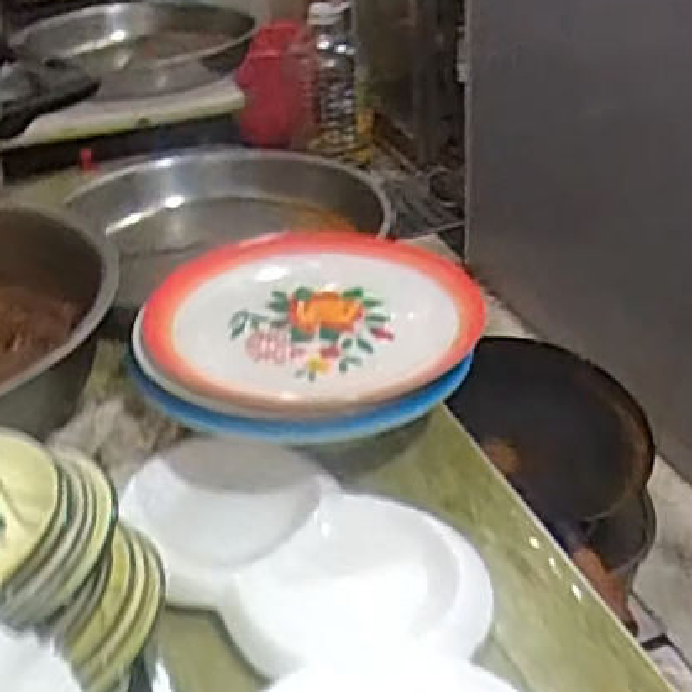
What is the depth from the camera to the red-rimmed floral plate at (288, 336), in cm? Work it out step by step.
Edge pixels: (135, 323), (486, 323)
True span across the line of sight ≈ 29.2 cm
Apparent span = 486 − 135 = 351 px
Focal length ≈ 980 px
Distance from the camera = focal length × true span ÷ apparent span = 980 × 29.2 ÷ 351 = 81.5 cm
